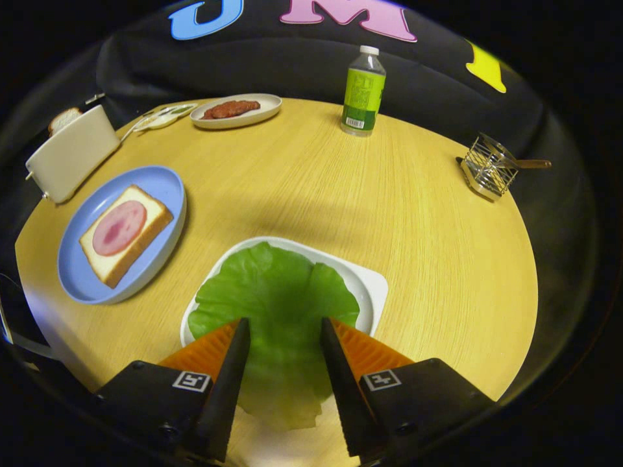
The point at column 455, row 287 closer than the point at column 231, row 361? Nope
The point at column 237, row 210 closer than the point at column 162, row 113? Yep
The point at column 294, row 116 closer than the point at column 307, row 226? Nope
i need the depth for the point at column 453, row 322 It's 16.1 cm away.
Estimate the distance that separates the point at column 294, row 116 and the point at column 162, row 113. That's roughly 38.7 cm.
Any idea how far the point at column 307, row 226 is from the point at column 455, row 287? About 18.0 cm.
